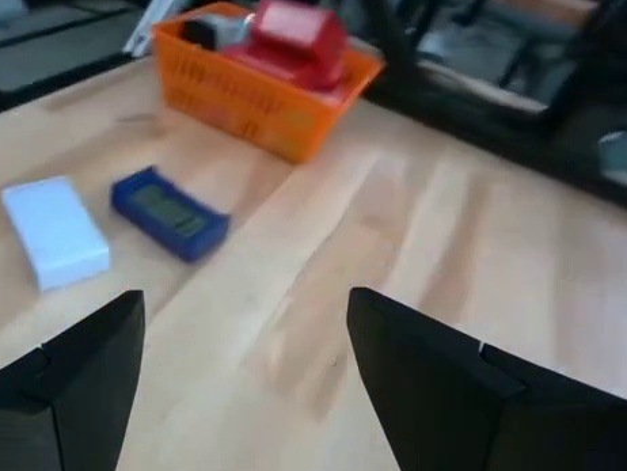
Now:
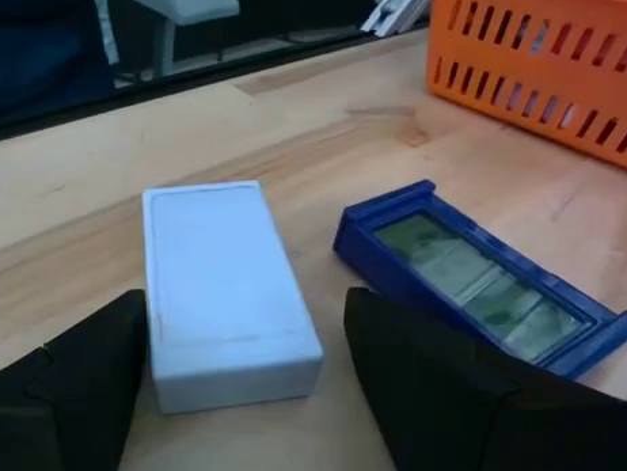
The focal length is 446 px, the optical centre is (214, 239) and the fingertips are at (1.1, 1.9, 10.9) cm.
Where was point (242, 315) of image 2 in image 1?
[71, 240]
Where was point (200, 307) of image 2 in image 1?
[50, 240]
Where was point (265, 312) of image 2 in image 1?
[81, 237]
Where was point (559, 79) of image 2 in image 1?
[222, 100]
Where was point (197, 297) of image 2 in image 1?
[47, 237]
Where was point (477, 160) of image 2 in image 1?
[188, 146]
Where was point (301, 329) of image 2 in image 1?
[97, 241]
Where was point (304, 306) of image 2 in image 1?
[99, 231]
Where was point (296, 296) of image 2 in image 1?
[94, 228]
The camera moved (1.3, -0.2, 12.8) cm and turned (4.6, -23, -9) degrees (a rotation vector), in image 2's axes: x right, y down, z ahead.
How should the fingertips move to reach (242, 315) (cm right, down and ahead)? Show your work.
Same point in image 1: (71, 240)
Lens distortion: small
With the camera's turn undone = (71, 240) rotated by (-4.6, 23, 9) degrees = (253, 268)
Parallax in y = 268 − 315 = -47 px
Pixels from centre = 268 − 239 = 29 px
Depth = (focal length × move down − pixels from centre × move ahead) / parallax = (446 × (-0.2) − 29 × 12.8) / (-47) = (-89.2 − 371.2) / (-47) = -460.4 / (-47) = 9.8 cm
Right of the camera = (x − centre x) × depth / focal length = (242 − 214) × 9.8 / 446 = 0.6 cm
Down from the camera = (y − centre y) × depth / focal length = (315 − 239) × 9.8 / 446 = 1.7 cm
Offset = (right, down, depth) − fingertips = (0.6, 1.7, 9.8) − (1.1, 1.9, 10.9) = (-0.5, -0.2, -1.1) cm
Is that point where the fingertips would close? yes
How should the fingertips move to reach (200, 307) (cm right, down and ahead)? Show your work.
Same point in image 1: (50, 240)
Lens distortion: small
With the camera's turn undone = (50, 240) rotated by (-4.6, 23, 9) degrees = (234, 265)
Parallax in y = 265 − 307 = -42 px
Pixels from centre = 265 − 239 = 26 px
Depth = (focal length × move down − pixels from centre × move ahead) / parallax = (446 × (-0.2) − 26 × 12.8) / (-42) = (-89.2 − 332.8) / (-42) = -422 / (-42) = 10.0 cm
Right of the camera = (x − centre x) × depth / focal length = (200 − 214) × 10.0 / 446 = -0.3 cm
Down from the camera = (y − centre y) × depth / focal length = (307 − 239) × 10.0 / 446 = 1.5 cm
Offset = (right, down, depth) − fingertips = (-0.3, 1.5, 10.0) − (1.1, 1.9, 10.9) = (-1.4, -0.4, -0.9) cm
Is that point where the fingertips would close? yes
